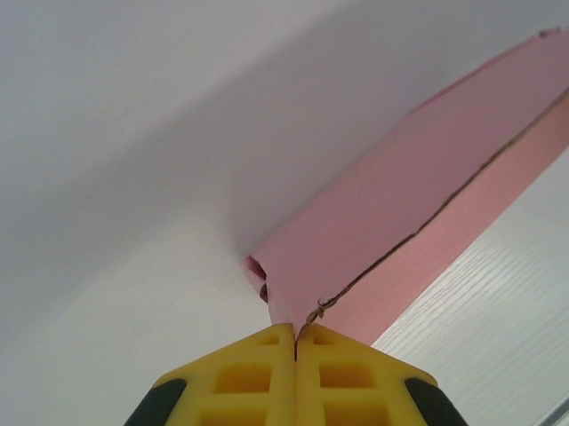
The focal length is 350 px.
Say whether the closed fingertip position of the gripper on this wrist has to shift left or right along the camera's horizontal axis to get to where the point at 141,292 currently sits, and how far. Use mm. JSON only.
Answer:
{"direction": "left", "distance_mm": 88}

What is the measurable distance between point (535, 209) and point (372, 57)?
6.09 inches

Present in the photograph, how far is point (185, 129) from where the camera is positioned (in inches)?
8.58

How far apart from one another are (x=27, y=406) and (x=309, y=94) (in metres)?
0.26

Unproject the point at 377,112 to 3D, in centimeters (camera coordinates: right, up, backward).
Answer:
(6.3, 6.7, -23.1)

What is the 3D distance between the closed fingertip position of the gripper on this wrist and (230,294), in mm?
131

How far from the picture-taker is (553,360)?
240 millimetres

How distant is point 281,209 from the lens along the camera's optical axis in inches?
8.77

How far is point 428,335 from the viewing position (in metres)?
0.23

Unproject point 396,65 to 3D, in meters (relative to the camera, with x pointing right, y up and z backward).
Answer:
(0.077, 0.100, -0.233)

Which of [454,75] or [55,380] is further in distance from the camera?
[454,75]

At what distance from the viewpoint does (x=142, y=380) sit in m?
0.21

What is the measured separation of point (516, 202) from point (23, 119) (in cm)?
32.4

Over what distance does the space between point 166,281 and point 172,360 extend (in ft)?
0.16

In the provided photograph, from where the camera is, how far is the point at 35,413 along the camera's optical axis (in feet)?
0.67

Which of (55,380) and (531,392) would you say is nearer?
(55,380)

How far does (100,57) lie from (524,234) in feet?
0.99

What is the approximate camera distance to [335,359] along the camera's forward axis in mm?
71

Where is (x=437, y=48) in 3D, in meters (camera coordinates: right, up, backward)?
(0.107, 0.113, -0.237)

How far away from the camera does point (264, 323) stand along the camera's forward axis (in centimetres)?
21.9

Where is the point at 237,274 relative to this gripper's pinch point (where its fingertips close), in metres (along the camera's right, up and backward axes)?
(-0.030, -0.004, -0.126)

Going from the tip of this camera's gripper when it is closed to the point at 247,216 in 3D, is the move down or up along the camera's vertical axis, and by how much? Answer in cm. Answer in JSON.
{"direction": "up", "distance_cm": 3.3}

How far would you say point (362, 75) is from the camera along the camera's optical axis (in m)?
0.23

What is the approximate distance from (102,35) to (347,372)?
9.36 inches
